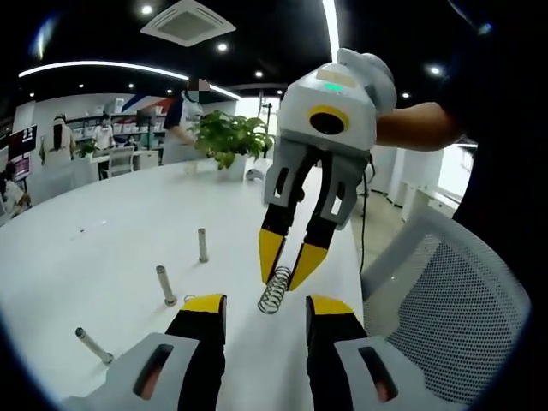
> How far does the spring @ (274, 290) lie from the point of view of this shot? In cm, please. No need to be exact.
I'd say 14 centimeters.
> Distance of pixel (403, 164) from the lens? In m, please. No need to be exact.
3.83 meters.
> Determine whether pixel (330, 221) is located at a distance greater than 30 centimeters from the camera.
no
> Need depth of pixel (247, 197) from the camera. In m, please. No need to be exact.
Around 0.61 meters.
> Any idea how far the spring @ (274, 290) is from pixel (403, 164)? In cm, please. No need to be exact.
Around 535 centimeters, point to point.
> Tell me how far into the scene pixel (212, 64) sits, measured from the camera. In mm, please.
It's about 3080 millimeters away.
